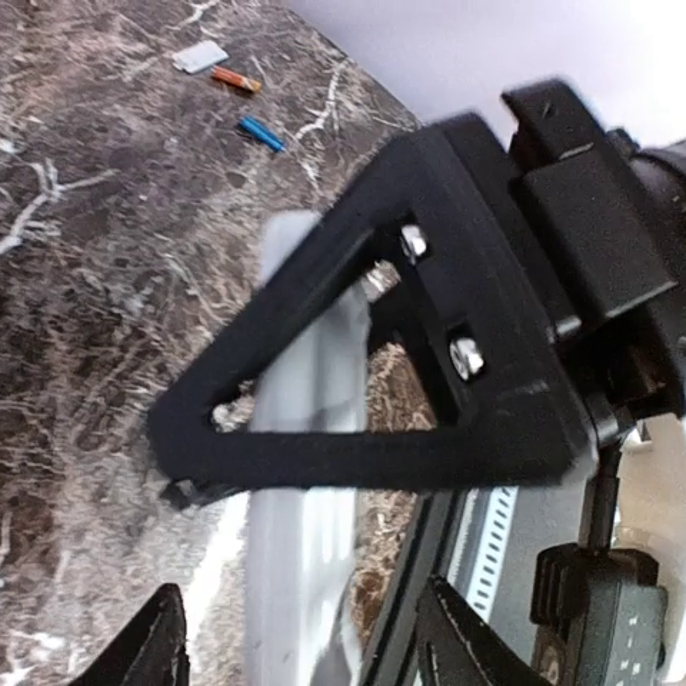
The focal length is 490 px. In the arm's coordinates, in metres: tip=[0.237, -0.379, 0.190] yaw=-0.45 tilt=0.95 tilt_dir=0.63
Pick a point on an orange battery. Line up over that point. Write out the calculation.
Orange battery: pixel (223, 75)
Going straight down, the gripper lands at: (118, 557)
Error right in the image ≈ 0.035 m
Error up in the image ≈ 0.370 m
Image right, in the arm's axes = (cos(yaw), sin(yaw)) = (cos(-0.45), sin(-0.45)) = (0.900, -0.435)
Image up, in the arm's axes = (-sin(yaw), cos(yaw)) = (0.435, 0.900)
Move = error right · image right + error up · image up = 0.035 · (0.900, -0.435) + 0.370 · (0.435, 0.900) = (0.192, 0.318) m
Target = tip + move = (0.237, -0.379) + (0.192, 0.318) = (0.429, -0.061) m
Distance to move = √(0.192² + 0.318²) = 0.371 m
Lined up before moving (within 0.02 m)? 0.371 ≥ 0.02, so no
